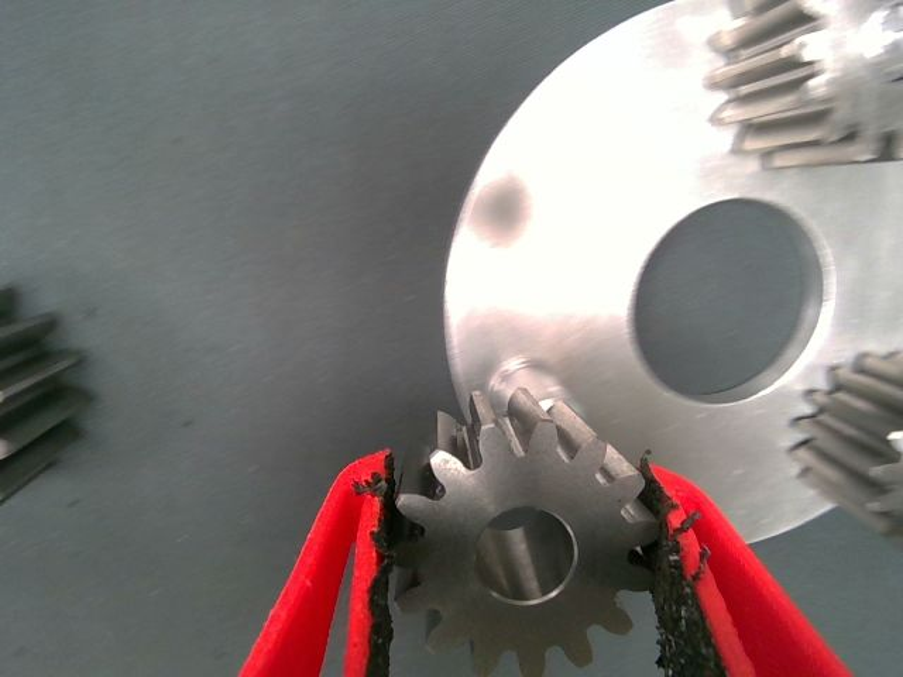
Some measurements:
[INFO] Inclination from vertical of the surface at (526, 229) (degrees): 89
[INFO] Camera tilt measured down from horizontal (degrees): 76
